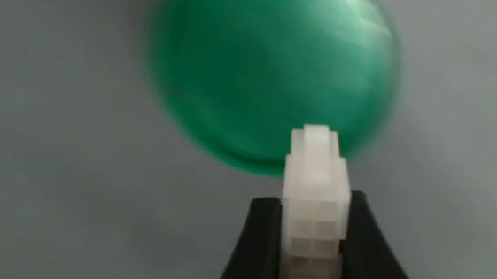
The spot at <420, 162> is 0.000 meters above the table.
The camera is 0.191 meters above the table.
